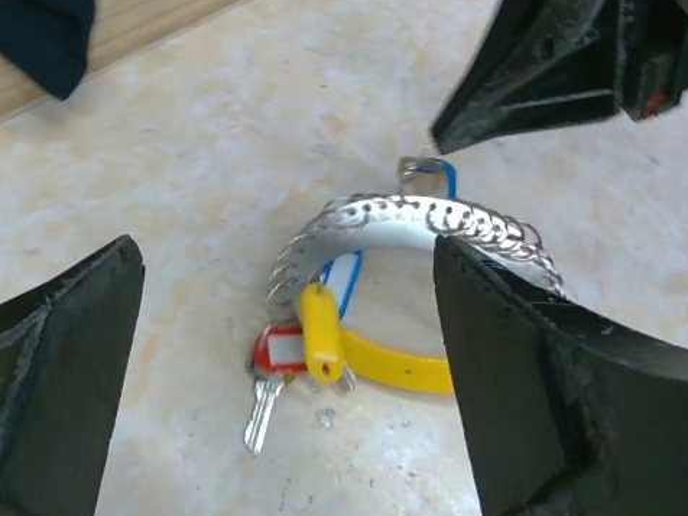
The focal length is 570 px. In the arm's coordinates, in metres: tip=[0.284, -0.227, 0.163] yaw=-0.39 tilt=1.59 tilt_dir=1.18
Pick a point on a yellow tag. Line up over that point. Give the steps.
Yellow tag: pixel (317, 301)
Going straight down, the gripper lands at: (262, 431)
Error right in the picture ≈ 0.020 m
Error up in the picture ≈ 0.040 m
Picture right, in the arm's axes = (cos(yaw), sin(yaw)) = (cos(-0.39), sin(-0.39)) = (0.925, -0.380)
Picture up, in the arm's axes = (-sin(yaw), cos(yaw)) = (0.380, 0.925)
Move = error right × picture right + error up × picture up = 0.020 × (0.925, -0.380) + 0.040 × (0.380, 0.925) = (0.034, 0.029) m
New position = tip + move = (0.284, -0.227) + (0.034, 0.029) = (0.318, -0.198) m
Distance to move = √(0.034² + 0.029²) = 0.045 m
Lined up before the move (within 0.02 m)? 0.045 ≥ 0.02, so no
